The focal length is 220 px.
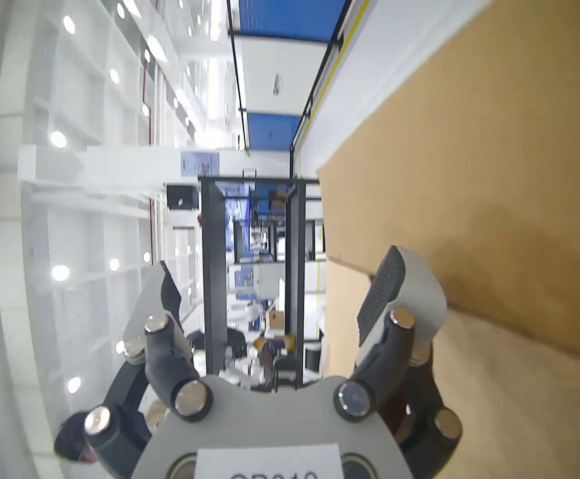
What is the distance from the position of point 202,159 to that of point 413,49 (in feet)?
11.487

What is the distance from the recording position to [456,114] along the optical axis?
0.086 meters

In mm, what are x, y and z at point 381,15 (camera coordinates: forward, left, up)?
(1452, -721, 1667)

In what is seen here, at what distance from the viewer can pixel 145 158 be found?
3850mm

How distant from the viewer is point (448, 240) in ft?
0.333

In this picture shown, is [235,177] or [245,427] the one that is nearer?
[245,427]

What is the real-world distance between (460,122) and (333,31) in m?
2.897

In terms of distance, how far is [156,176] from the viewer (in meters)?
3.950

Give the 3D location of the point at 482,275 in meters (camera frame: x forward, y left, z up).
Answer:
(0.087, -0.083, -0.014)

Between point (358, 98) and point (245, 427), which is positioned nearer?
point (245, 427)

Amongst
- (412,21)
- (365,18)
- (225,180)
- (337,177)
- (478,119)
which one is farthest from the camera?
(365,18)

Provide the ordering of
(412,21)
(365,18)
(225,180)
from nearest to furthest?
(225,180) < (412,21) < (365,18)

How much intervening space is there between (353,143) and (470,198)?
115mm

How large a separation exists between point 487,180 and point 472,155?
0.040ft

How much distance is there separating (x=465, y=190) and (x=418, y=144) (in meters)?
0.037

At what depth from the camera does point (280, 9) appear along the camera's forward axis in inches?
72.78

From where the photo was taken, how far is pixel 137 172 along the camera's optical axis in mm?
3914

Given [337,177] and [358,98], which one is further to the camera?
[358,98]

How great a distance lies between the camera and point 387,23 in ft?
4.569

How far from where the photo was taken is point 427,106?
10.0 centimetres

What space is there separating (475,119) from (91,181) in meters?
5.379

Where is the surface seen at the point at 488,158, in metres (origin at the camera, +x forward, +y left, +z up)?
(0.077, -0.077, 0.031)

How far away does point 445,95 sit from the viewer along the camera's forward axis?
0.293ft
